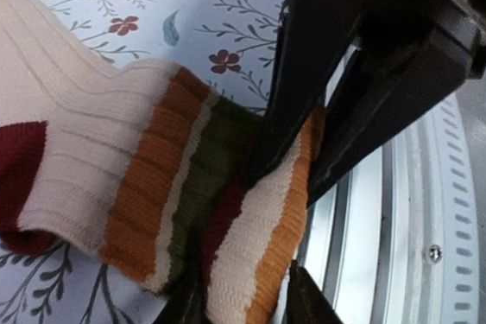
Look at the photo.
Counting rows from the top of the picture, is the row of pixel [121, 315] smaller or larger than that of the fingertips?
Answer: larger
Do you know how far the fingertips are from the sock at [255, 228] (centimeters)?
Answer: 2.6 centimeters
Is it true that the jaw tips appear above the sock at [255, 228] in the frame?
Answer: no
